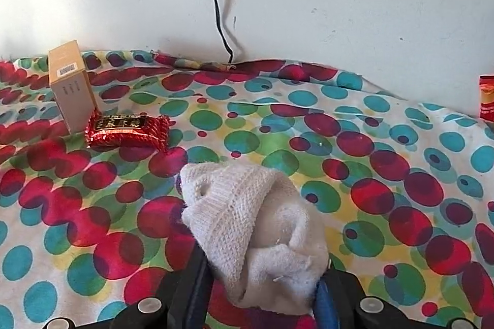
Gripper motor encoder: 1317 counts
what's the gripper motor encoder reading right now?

The gripper motor encoder reads 1317 counts.

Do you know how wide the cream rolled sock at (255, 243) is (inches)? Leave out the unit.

1.7

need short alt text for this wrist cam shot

Gripper at a bundled white sock on a colorful bedspread

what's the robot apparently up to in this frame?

Picking up or placing an item

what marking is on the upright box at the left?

It has a barcode label near the top.

